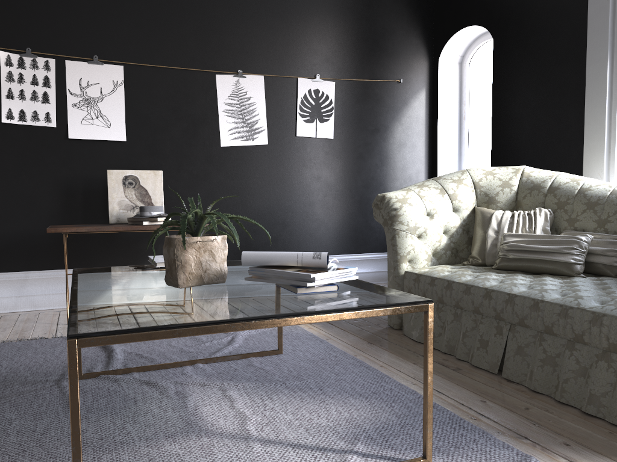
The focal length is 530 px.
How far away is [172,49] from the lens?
15.6ft

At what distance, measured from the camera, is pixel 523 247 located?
10.4 ft

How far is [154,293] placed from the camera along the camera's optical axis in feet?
6.22

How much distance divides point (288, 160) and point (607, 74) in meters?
2.77

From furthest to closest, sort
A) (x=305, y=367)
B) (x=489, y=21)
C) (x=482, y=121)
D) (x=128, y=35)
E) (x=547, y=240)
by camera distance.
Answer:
(x=482, y=121)
(x=489, y=21)
(x=128, y=35)
(x=547, y=240)
(x=305, y=367)

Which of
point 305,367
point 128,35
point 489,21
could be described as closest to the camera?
point 305,367

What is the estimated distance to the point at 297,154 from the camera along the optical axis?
529 centimetres

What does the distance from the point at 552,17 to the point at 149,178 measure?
358 cm

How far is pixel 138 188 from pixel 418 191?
2.29 metres

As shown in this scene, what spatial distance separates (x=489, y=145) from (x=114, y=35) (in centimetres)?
377

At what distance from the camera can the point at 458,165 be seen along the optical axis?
595 centimetres

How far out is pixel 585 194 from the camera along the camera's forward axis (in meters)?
3.41

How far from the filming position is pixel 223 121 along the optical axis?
4.98 metres

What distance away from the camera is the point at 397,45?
5657mm

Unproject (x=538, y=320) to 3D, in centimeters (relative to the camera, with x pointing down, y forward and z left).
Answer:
(37, 250, -108)

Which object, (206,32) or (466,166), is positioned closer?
(206,32)

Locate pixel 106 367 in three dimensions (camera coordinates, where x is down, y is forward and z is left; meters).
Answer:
(0.67, 2.85, 1.08)

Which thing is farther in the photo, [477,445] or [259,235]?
[259,235]

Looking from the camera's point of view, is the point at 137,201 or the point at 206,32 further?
the point at 206,32

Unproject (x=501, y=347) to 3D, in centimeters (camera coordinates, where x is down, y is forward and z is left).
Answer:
(54, 271, -98)

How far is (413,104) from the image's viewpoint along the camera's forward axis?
5781 millimetres

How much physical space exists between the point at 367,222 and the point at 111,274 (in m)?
3.59

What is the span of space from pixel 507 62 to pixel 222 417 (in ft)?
13.6
